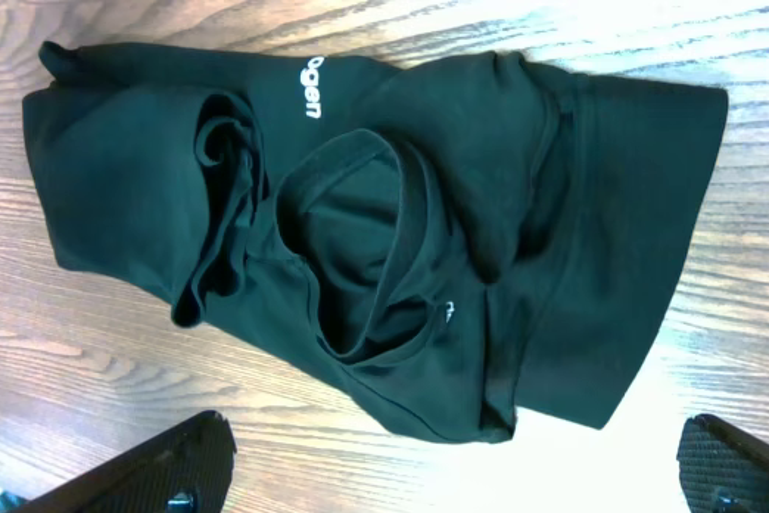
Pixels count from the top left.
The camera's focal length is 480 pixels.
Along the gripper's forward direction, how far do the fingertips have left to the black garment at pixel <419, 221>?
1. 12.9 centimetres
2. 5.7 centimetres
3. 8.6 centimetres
1. 12.9 centimetres
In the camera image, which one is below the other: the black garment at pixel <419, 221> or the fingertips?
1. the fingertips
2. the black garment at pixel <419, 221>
1. the fingertips
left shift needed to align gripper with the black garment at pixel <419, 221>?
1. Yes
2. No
1. Yes
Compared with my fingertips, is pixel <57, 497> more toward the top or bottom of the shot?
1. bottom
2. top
1. bottom
